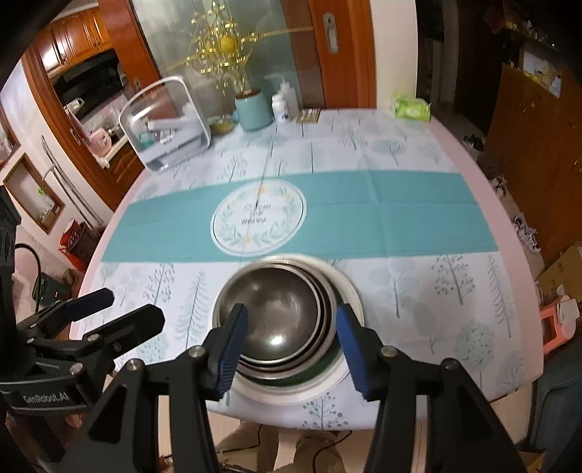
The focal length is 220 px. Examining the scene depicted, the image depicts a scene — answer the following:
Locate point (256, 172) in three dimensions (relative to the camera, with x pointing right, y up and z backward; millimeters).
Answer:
(-86, 192, -521)

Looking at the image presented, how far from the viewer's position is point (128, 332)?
0.279 ft

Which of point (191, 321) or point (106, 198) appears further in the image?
point (106, 198)

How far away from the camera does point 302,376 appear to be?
218 millimetres

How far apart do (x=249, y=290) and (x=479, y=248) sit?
40.5cm

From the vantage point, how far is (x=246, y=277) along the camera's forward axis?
0.829 feet

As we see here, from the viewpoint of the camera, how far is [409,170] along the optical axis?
44.1 cm

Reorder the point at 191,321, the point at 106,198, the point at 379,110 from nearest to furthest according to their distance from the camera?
the point at 191,321 → the point at 379,110 → the point at 106,198

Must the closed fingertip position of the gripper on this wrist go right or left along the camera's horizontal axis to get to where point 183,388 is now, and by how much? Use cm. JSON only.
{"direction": "left", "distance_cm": 3.5}

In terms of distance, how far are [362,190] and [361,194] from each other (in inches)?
0.51

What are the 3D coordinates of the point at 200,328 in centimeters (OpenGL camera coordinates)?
(-14.9, -12.7, -32.7)

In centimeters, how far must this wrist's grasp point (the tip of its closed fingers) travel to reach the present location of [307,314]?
9.8

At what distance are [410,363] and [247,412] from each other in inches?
10.85

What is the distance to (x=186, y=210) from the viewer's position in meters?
0.50

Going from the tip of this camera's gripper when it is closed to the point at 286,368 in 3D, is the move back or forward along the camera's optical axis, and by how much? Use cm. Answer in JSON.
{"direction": "forward", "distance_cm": 7.4}

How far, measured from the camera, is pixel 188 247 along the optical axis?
428mm

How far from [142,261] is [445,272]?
616 mm

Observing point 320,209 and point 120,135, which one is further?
point 120,135

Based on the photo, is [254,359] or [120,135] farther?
[120,135]

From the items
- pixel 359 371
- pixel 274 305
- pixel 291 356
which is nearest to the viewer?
pixel 359 371

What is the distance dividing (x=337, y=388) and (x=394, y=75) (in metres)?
0.88

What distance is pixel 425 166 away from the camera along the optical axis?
0.44 m

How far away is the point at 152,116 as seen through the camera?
517 millimetres

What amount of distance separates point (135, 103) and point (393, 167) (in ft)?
2.57

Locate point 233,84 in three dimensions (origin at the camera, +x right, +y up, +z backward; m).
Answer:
(-0.220, 0.624, -0.644)

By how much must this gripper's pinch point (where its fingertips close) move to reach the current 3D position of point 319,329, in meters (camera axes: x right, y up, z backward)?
(0.027, -0.042, -0.082)

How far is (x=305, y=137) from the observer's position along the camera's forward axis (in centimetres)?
58.1
